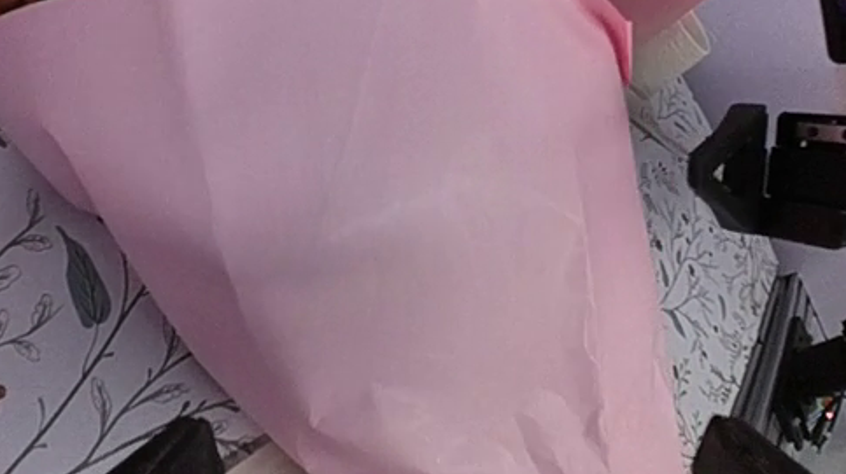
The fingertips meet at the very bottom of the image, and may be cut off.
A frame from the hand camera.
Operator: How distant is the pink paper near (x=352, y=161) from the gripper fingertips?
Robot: 8.1 cm
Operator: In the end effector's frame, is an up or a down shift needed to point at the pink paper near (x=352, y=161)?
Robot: up
